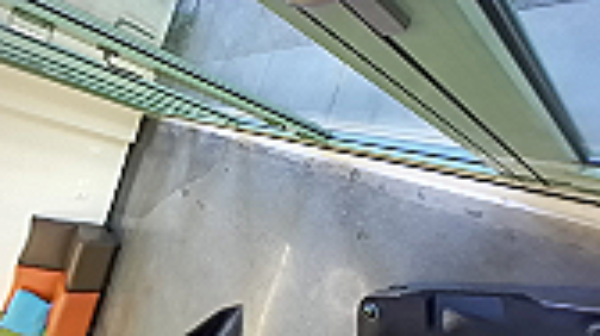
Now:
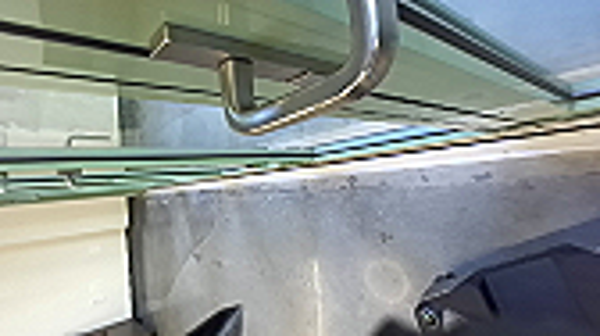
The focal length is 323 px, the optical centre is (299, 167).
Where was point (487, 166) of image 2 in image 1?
[482, 205]
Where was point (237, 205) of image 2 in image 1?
[240, 159]
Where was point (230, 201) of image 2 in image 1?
[235, 153]
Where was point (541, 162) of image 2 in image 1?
[531, 219]
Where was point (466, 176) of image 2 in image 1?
[458, 207]
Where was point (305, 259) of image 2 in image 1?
[281, 229]
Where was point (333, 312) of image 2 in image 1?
[287, 285]
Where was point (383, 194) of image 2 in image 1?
[377, 197]
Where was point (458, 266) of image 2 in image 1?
[417, 283]
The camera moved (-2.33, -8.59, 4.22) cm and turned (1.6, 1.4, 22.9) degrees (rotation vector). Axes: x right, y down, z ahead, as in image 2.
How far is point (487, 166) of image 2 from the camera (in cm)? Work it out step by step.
Match in image 1: (482, 205)
Lens distortion: small
With the camera's turn undone = (482, 205) rotated by (-1.6, -1.4, -22.9) degrees = (474, 142)
Shift in y = 142 − 166 = -24 px
Pixels from centre = 142 − 167 = -25 px
Depth = (focal length × move down − pixels from centre × move ahead) / shift = (323 × (-8.59) − (-25) × 4.22) / (-24) = (-2774.57 − (-105.5)) / (-24) = -2669.07 / (-24) = 111.2 cm
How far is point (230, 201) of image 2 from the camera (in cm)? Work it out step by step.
Match in image 1: (235, 153)
Lens distortion: small
With the camera's turn undone = (235, 153) rotated by (-1.6, -1.4, -22.9) degrees = (228, 189)
Shift in y = 189 − 201 = -12 px
Pixels from centre = 189 − 167 = 22 px
Depth = (focal length × move down − pixels from centre × move ahead) / shift = (323 × (-8.59) − 22 × 4.22) / (-12) = (-2774.57 − 92.84) / (-12) = -2867.41 / (-12) = 239.0 cm
